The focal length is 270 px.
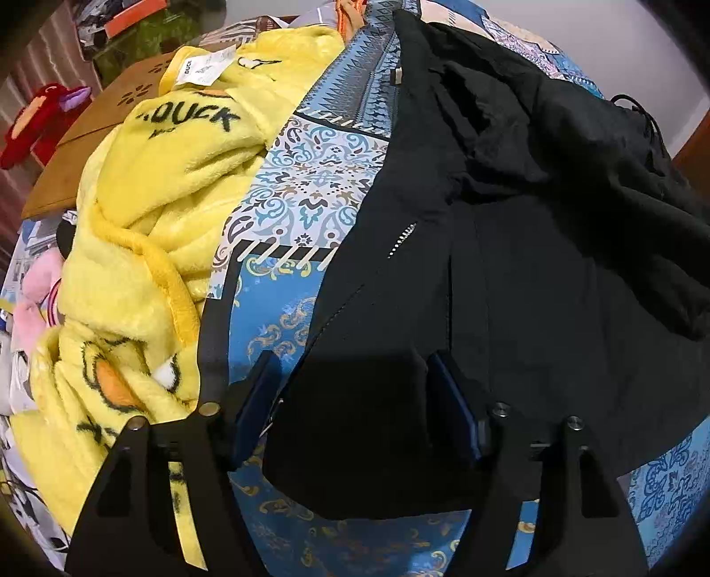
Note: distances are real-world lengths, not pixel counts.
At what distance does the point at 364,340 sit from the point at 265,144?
152 mm

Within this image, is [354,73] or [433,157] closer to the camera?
[433,157]

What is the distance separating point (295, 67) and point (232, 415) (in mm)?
342

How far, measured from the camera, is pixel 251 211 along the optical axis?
13.5 cm

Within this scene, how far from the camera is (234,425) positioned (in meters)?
0.07

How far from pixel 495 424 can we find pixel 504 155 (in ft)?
0.49

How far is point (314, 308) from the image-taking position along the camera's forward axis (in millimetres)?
116

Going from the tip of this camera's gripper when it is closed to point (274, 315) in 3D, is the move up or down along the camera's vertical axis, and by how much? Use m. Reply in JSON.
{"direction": "up", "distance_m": 0.022}

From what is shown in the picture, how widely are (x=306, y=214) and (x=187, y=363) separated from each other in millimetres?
98

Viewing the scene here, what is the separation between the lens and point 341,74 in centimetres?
25.0

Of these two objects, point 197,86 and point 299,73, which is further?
point 299,73

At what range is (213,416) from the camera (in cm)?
6.7

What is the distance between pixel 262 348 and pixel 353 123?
0.20 meters

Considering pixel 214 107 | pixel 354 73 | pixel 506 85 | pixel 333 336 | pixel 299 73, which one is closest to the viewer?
pixel 333 336

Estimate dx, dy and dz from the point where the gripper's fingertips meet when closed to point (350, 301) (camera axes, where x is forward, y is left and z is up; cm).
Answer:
(-1.4, 0.2, 2.8)

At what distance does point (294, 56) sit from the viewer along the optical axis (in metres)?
0.24

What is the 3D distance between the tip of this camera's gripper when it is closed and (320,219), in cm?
7.1

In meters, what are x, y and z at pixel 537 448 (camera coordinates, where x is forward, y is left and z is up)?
(0.053, -0.051, -0.045)

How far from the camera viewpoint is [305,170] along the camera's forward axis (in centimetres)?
16.3

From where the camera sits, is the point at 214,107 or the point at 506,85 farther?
the point at 506,85

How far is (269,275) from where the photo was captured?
12.0 cm

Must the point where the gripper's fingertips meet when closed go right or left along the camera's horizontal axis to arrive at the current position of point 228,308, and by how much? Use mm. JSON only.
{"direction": "left", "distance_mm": 58}

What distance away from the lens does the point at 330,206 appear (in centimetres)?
13.9

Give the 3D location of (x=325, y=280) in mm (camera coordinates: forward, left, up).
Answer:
(120, 13, 3)

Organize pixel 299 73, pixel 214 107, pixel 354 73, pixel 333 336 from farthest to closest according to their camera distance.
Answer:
pixel 354 73 → pixel 299 73 → pixel 214 107 → pixel 333 336

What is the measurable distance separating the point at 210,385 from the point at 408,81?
0.813ft

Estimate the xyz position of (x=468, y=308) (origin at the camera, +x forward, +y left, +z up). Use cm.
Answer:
(12.2, -5.4, -1.1)
